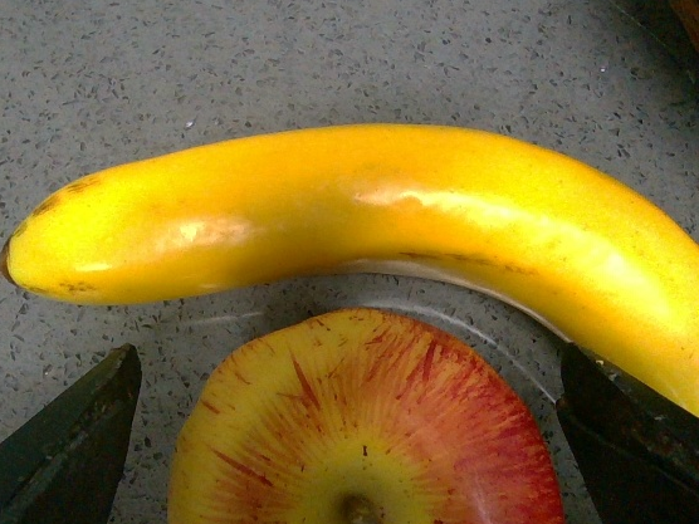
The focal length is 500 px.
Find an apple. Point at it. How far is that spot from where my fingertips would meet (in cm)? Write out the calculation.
Where the fingertips would meet: pixel (340, 353), depth: about 10.2 cm
Apple: pixel (366, 442), depth: about 7.4 cm
Ahead = object depth - fingertip depth = 7.4 - 10.2 = -2.8 cm
Right of the fingertips: about 0.1 cm
Down from the fingertips: about 0.7 cm
Total distance = sqrt(ahead^2 + right^2 + down^2) = sqrt((-2.8)^2 + 0.1^2 + 0.7^2) = 2.9 cm
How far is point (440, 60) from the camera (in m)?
0.172
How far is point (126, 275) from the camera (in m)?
0.116
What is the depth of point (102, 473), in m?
0.083
